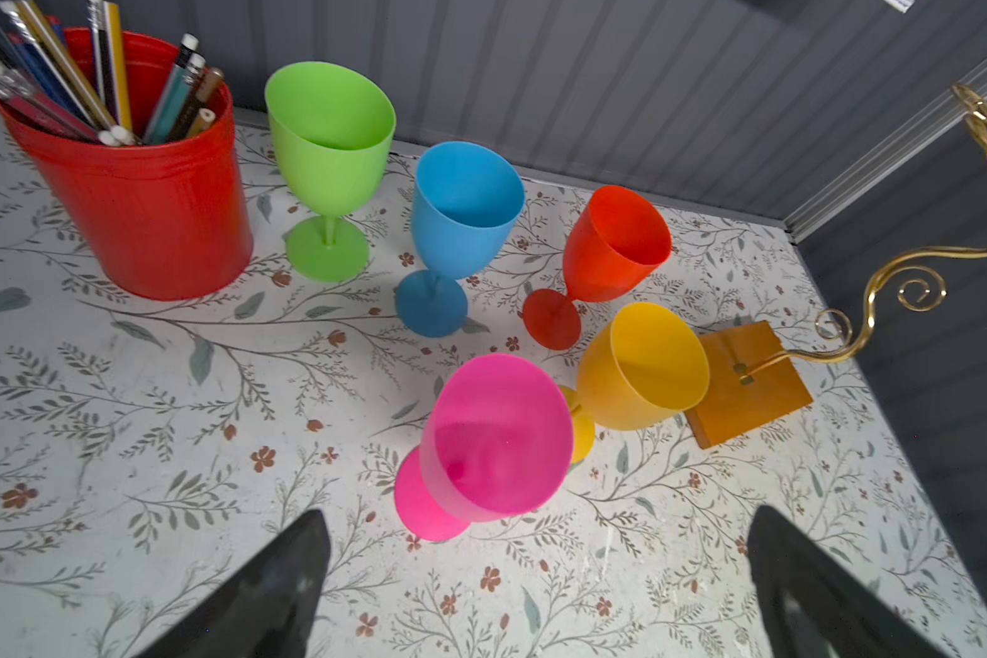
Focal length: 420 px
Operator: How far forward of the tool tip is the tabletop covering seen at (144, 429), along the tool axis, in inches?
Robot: 6.7in.
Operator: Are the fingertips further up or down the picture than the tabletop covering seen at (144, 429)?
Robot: In the picture, the fingertips appear further down.
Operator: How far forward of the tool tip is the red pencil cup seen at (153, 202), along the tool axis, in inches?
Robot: 8.1in.
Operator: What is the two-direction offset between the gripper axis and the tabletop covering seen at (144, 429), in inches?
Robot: Move the gripper 10.9in left and 5.2in down.
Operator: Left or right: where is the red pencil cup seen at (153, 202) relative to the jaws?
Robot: I'd say left.
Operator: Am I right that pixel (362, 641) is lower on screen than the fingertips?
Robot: Yes.
